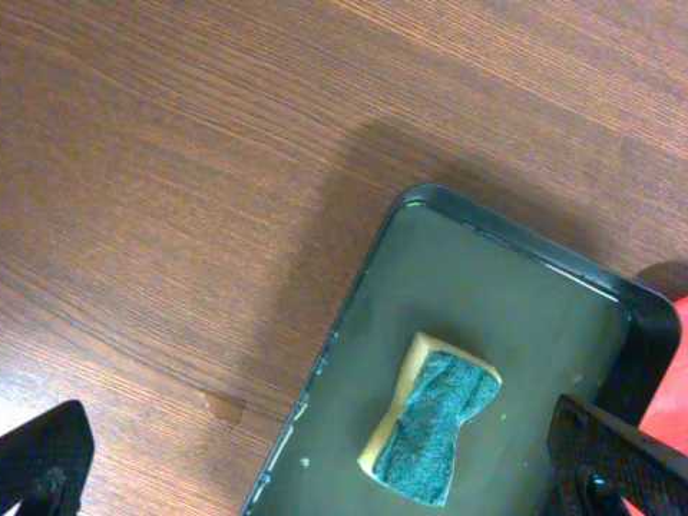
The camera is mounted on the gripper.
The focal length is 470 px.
**Question:** How far does the spot at [165, 85] lie from the point of view of this shot?
[a] 42 centimeters [b] 30 centimeters [c] 82 centimeters [d] 59 centimeters
**Answer:** b

**Question:** Tell me the distance between the camera and the spot at [75, 433].
[a] 9 centimeters [b] 12 centimeters
**Answer:** a

**Question:** the spot at [285, 446] further than 15 centimeters from cam
[a] Yes [b] No
**Answer:** a

**Question:** Find the real distance, not the image one, between the spot at [295, 30] and the spot at [652, 201].
[a] 26 centimeters [b] 14 centimeters
**Answer:** a

**Question:** Give me the depth of the spot at [263, 347].
[a] 31 centimeters [b] 18 centimeters
**Answer:** a

**Question:** Estimate how far from the lens the spot at [295, 30] is.
[a] 19 centimeters [b] 12 centimeters [c] 7 centimeters [d] 30 centimeters
**Answer:** d

**Question:** Tell me the distance between the camera and the spot at [533, 83].
[a] 17 centimeters [b] 31 centimeters
**Answer:** b

**Question:** distance from camera to the spot at [652, 201]?
[a] 32 centimeters [b] 20 centimeters [c] 85 centimeters [d] 52 centimeters
**Answer:** a

